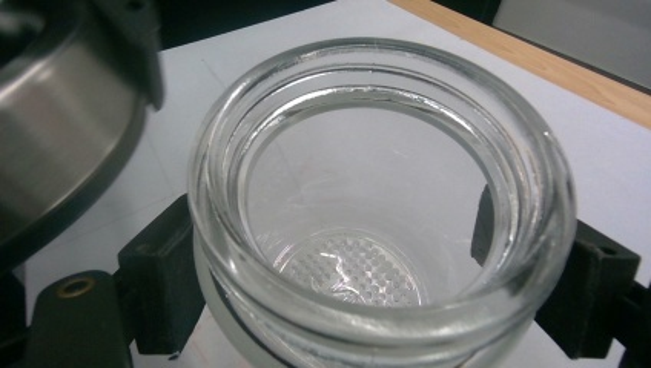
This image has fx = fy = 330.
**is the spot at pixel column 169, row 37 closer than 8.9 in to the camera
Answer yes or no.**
No.

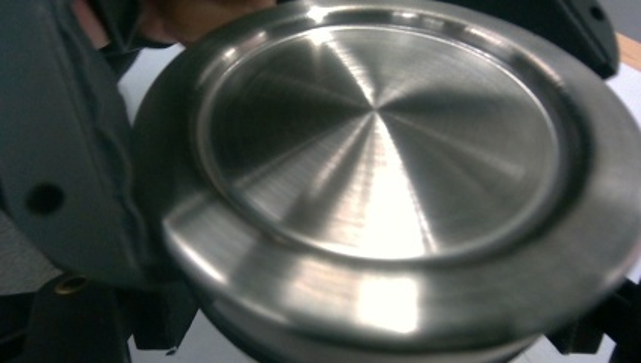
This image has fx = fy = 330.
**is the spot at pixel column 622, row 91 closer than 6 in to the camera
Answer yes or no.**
No.

